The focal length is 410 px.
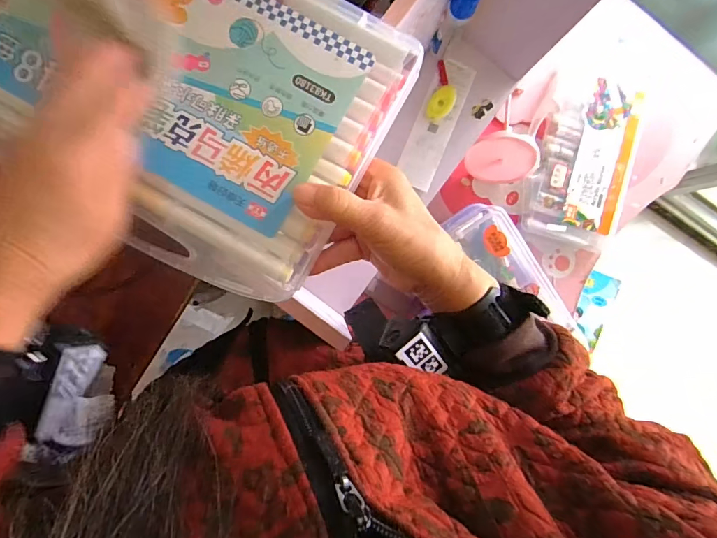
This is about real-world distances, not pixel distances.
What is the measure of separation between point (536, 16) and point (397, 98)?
0.867ft

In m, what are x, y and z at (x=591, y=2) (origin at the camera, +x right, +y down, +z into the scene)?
(0.214, -0.244, 0.378)

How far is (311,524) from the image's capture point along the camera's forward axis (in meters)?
0.143

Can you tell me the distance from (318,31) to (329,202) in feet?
0.380

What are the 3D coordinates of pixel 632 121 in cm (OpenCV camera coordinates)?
(43.1, -23.2, 64.8)

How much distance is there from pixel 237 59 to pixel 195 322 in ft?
3.132

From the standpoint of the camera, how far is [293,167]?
26.3 centimetres

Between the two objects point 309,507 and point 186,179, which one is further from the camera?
point 186,179

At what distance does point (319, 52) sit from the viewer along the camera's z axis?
266mm

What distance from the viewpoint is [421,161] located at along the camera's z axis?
516 mm

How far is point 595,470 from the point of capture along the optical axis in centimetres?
18.9

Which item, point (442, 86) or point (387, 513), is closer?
point (387, 513)

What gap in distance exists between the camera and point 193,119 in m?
0.265

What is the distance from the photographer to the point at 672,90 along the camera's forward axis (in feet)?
2.232

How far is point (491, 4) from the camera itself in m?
0.437

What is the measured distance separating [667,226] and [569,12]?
160.4 centimetres

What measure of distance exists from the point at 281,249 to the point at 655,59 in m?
0.787

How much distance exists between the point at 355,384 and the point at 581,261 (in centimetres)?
58.4

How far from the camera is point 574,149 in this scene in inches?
25.43

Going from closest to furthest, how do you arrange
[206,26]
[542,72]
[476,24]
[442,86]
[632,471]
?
[632,471]
[206,26]
[476,24]
[442,86]
[542,72]

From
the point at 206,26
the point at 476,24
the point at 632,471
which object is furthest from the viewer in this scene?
the point at 476,24

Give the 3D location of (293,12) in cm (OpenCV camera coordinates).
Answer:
(-4.2, -16.6, 26.7)

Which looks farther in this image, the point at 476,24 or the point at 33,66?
the point at 476,24
